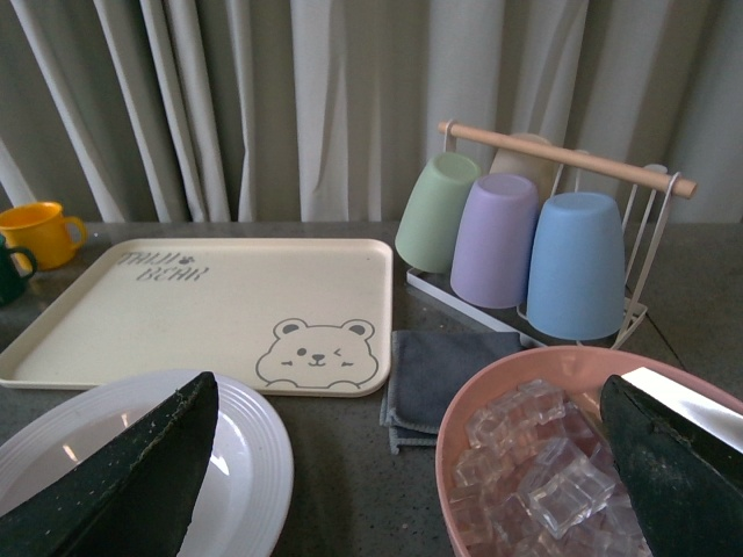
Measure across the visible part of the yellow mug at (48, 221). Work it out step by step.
Physical size ≈ 6.7 cm
Edges: (26, 248), (61, 206)
Apparent size = √((61 − 26)² + (248 − 206)²) = 55 px
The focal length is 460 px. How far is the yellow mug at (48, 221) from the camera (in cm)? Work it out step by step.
Distance from the camera = focal length × physical size ÷ apparent size = 460 × 6.7 ÷ 55 = 56.0 cm
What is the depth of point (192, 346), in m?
0.46
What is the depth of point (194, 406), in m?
0.09
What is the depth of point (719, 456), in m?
0.07
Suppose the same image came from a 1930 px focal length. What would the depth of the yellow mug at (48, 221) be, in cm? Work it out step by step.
Distance from the camera = focal length × physical size ÷ apparent size = 1930 × 6.7 ÷ 55 = 235.1 cm
